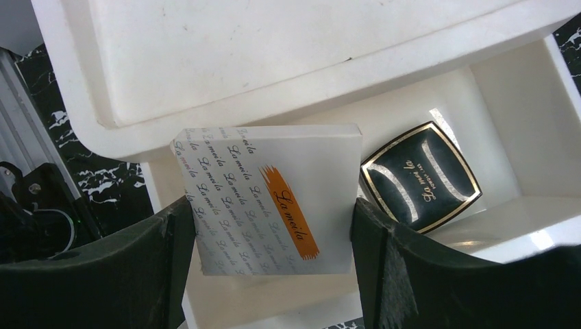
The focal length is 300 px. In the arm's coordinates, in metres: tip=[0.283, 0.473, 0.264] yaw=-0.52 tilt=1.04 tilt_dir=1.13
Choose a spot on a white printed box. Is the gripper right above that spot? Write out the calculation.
White printed box: pixel (267, 178)
Where the gripper would land: (275, 202)
Gap right in the image ≈ 0.001 m
Gap up in the image ≈ 0.009 m
Image right, in the arm's axes = (cos(yaw), sin(yaw)) = (cos(-0.52), sin(-0.52)) = (0.868, -0.497)
Image up, in the arm's axes = (-sin(yaw), cos(yaw)) = (0.497, 0.868)
Move = gap right * image right + gap up * image up = 0.001 * (0.868, -0.497) + 0.009 * (0.497, 0.868) = (0.005, 0.007) m
Target = tip + move = (0.283, 0.473) + (0.005, 0.007) = (0.288, 0.480) m
Distance to move = sqrt(0.005^2 + 0.007^2) = 0.009 m
Lined up (within 0.02 m)? 0.009 < 0.02, so yes
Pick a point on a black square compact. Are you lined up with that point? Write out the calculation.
Black square compact: pixel (421, 177)
Where the gripper would land: (275, 202)
Gap right in the image ≈ 0.092 m
Gap up in the image ≈ 0.019 m
Image right, in the arm's axes = (cos(yaw), sin(yaw)) = (cos(-0.52), sin(-0.52)) = (0.868, -0.497)
Image up, in the arm's axes = (-sin(yaw), cos(yaw)) = (0.497, 0.868)
Move = gap right * image right + gap up * image up = 0.092 * (0.868, -0.497) + 0.019 * (0.497, 0.868) = (0.089, -0.029) m
Target = tip + move = (0.283, 0.473) + (0.089, -0.029) = (0.372, 0.444) m
Distance to move = sqrt(0.089^2 + (-0.029)^2) = 0.094 m
Lined up (within 0.02 m)? 0.094 >= 0.02, so no
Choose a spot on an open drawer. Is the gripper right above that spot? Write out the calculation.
Open drawer: pixel (507, 116)
Where the gripper would land: (275, 202)
Gap right in the image ≈ 0.152 m
Gap up in the image ≈ 0.059 m
Image right, in the arm's axes = (cos(yaw), sin(yaw)) = (cos(-0.52), sin(-0.52)) = (0.868, -0.497)
Image up, in the arm's axes = (-sin(yaw), cos(yaw)) = (0.497, 0.868)
Move = gap right * image right + gap up * image up = 0.152 * (0.868, -0.497) + 0.059 * (0.497, 0.868) = (0.161, -0.024) m
Target = tip + move = (0.283, 0.473) + (0.161, -0.024) = (0.444, 0.449) m
Distance to move = sqrt(0.161^2 + (-0.024)^2) = 0.163 m
Lined up (within 0.02 m)? 0.163 >= 0.02, so no
